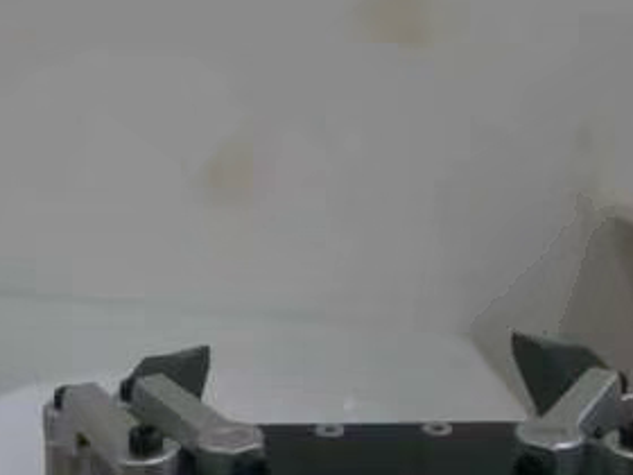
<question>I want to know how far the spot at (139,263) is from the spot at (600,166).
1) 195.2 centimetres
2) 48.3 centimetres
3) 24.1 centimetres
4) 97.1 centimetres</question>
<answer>2)</answer>
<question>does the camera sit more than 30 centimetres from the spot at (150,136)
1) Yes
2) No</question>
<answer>1)</answer>
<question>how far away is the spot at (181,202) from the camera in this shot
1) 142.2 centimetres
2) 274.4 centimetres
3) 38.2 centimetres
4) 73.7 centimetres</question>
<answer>4)</answer>
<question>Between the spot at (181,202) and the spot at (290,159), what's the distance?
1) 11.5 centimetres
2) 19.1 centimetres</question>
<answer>1)</answer>
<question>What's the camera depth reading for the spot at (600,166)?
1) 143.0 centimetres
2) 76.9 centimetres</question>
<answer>2)</answer>
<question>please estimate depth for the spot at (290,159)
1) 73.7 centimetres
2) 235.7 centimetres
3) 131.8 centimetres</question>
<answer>1)</answer>
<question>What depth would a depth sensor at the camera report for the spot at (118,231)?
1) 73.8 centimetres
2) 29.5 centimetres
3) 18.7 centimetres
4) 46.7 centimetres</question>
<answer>1)</answer>
